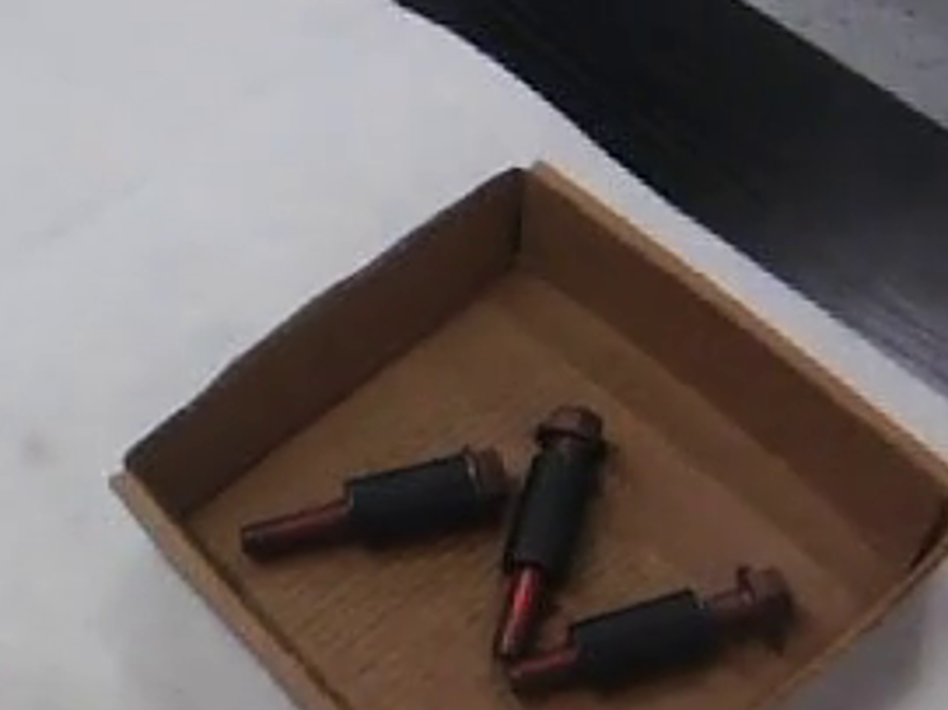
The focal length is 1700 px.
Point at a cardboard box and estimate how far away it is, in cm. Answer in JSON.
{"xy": [526, 306], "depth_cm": 50.5}
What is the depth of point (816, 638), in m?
0.442
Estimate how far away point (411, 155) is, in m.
0.540
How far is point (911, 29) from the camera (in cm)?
150.9
